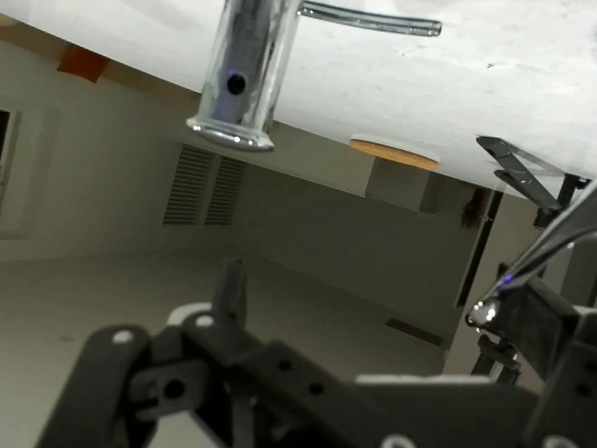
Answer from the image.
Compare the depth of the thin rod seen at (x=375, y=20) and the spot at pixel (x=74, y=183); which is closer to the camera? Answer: Should be the thin rod seen at (x=375, y=20).
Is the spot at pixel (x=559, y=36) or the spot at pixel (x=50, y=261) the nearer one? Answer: The spot at pixel (x=559, y=36) is closer to the camera.
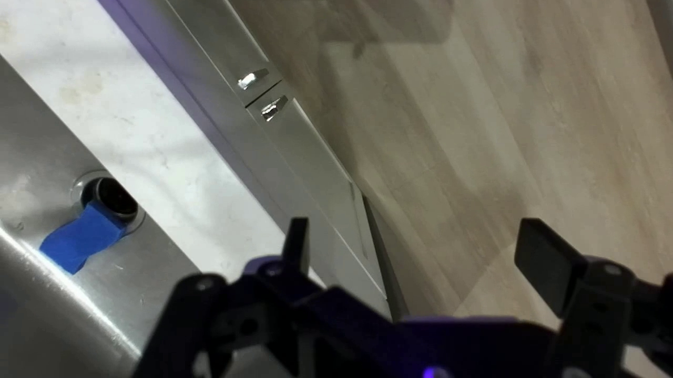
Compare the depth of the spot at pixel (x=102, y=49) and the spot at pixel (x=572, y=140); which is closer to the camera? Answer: Should be the spot at pixel (x=102, y=49).
